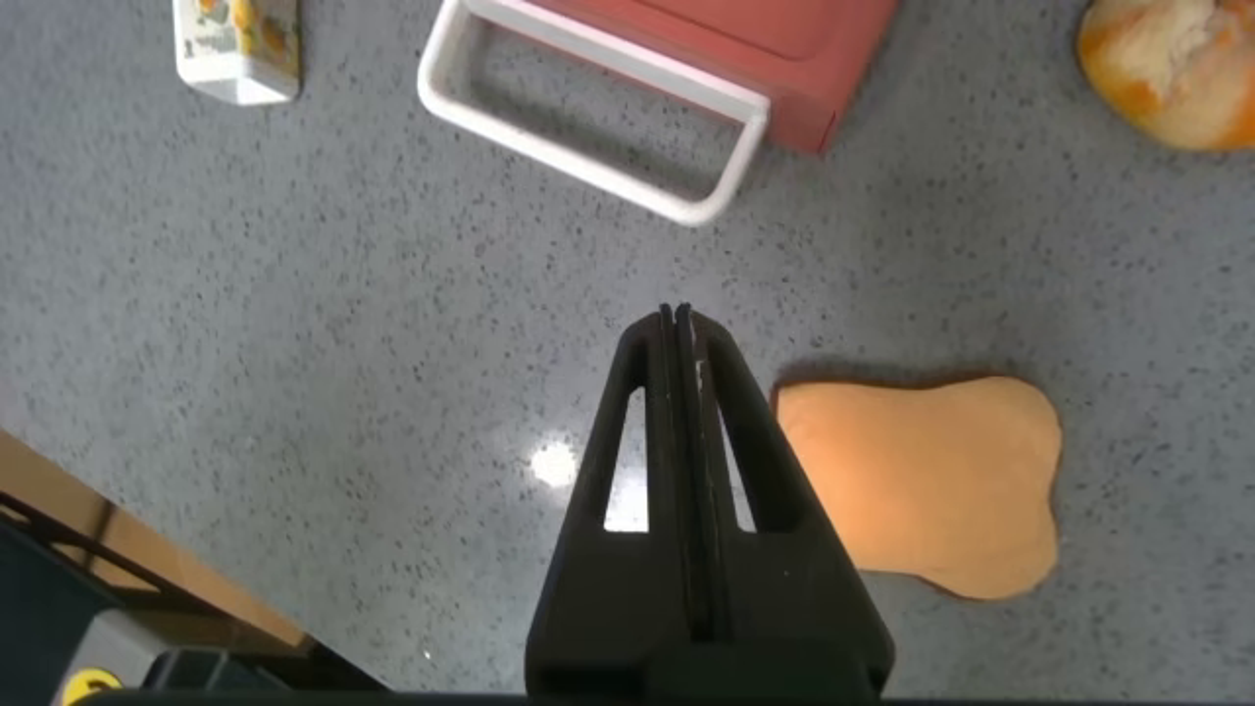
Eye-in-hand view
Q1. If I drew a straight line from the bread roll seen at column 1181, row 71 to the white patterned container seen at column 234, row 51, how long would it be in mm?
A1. approx. 401 mm

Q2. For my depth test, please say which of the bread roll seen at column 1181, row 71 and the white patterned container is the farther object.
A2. the white patterned container

